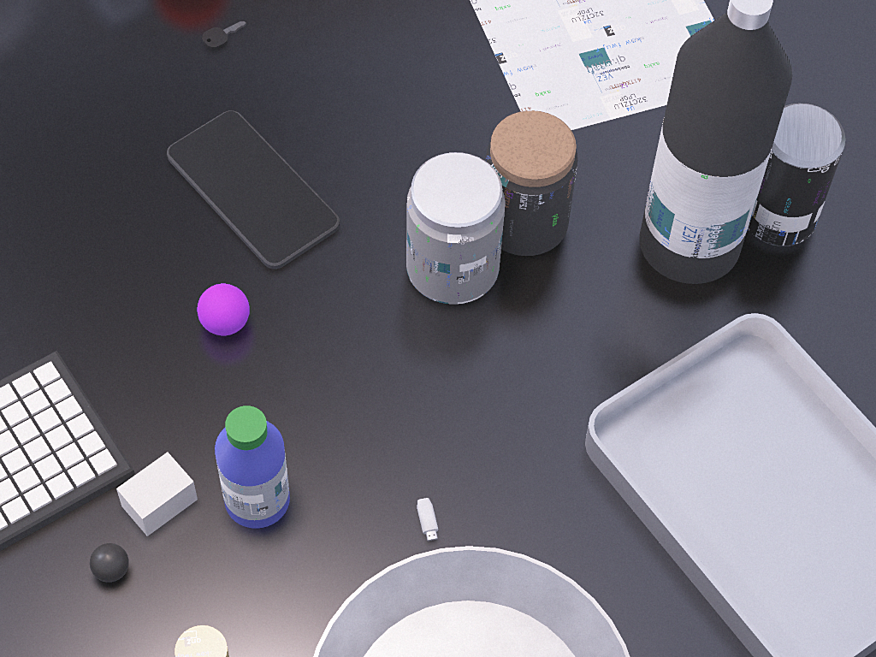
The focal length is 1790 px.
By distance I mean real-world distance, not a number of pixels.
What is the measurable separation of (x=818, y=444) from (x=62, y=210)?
2.198 ft

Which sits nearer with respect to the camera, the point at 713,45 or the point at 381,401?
the point at 713,45

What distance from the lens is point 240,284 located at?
1514 millimetres

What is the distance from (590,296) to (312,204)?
0.830 feet

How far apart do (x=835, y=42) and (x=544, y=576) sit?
62.7cm

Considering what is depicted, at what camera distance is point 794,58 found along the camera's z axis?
1654mm

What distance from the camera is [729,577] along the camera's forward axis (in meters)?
1.382

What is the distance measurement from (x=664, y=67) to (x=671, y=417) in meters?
0.367

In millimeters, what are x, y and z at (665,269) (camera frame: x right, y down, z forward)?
(193, -50, 1519)

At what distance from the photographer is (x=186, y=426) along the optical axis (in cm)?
144.4

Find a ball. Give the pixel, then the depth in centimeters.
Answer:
(223, 310), 145.5 centimeters

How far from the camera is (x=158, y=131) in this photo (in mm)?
1596

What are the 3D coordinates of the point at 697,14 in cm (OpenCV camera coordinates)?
(24.4, -29.4, 167.9)

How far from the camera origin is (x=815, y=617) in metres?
1.367

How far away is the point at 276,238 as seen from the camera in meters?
1.529

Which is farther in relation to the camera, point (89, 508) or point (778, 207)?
point (778, 207)

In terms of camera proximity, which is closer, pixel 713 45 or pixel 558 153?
pixel 713 45

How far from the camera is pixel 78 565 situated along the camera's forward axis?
4.527 feet
